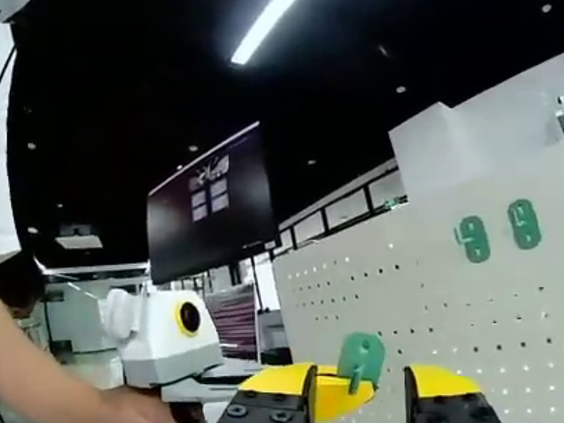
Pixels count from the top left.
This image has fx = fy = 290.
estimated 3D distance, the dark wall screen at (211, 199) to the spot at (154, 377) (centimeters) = 71.9
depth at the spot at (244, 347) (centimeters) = 77.6
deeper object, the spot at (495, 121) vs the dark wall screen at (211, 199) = spot at (495, 121)
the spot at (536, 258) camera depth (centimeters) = 17.4
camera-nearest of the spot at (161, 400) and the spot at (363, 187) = spot at (161, 400)
